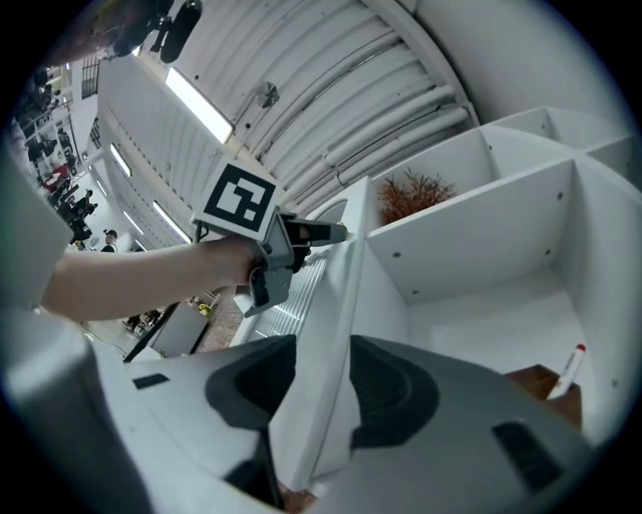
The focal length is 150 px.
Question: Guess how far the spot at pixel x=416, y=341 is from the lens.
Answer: The distance between the lens and the spot at pixel x=416, y=341 is 28.1 centimeters.

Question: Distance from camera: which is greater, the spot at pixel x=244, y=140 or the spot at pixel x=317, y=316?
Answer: Checking the spot at pixel x=244, y=140 against the spot at pixel x=317, y=316, the farther from the camera turns out to be the spot at pixel x=244, y=140.

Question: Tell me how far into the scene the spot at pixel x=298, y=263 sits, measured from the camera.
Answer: The estimated depth of the spot at pixel x=298, y=263 from the camera is 21.4 centimeters.

